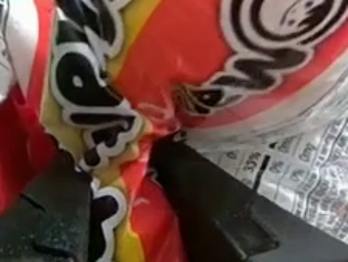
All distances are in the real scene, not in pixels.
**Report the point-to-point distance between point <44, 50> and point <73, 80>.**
0.8 in.

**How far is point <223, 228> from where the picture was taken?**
2.8 in.

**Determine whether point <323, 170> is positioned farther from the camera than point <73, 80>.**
Yes.

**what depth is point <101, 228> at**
3.3 in.

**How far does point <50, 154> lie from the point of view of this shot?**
4.0 in.

